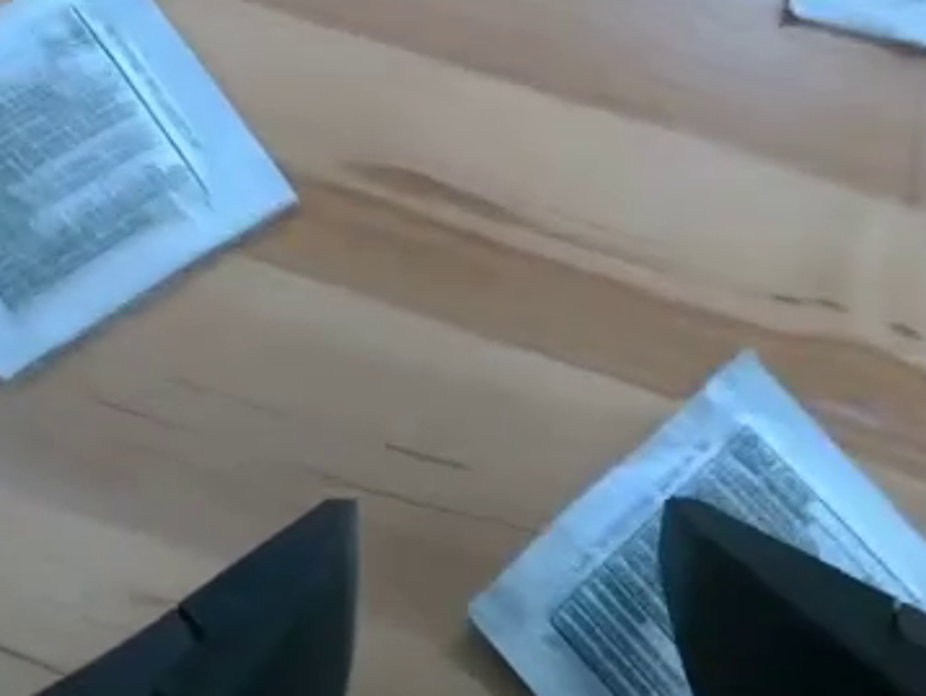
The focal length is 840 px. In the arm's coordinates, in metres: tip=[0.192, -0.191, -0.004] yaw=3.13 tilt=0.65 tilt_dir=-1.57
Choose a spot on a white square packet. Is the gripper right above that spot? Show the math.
White square packet: pixel (629, 632)
Going straight down, the gripper lands at: (515, 534)
Gap right in the picture ≈ 0.015 m
Gap up in the picture ≈ -0.013 m
Picture right, in the arm's axes = (cos(yaw), sin(yaw)) = (cos(3.13), sin(3.13)) = (-1.000, 0.012)
Picture up, in the arm's axes = (-sin(yaw), cos(yaw)) = (-0.012, -1.000)
Move = gap right * picture right + gap up * picture up = 0.015 * (-1.000, 0.012) + (-0.013) * (-0.012, -1.000) = (-0.015, 0.013) m
New position = tip + move = (0.192, -0.191) + (-0.015, 0.013) = (0.177, -0.178) m
Distance to move = sqrt((-0.015)^2 + 0.013^2) = 0.01985 m
Lined up (within 0.02 m)? 0.01985 < 0.02, so yes
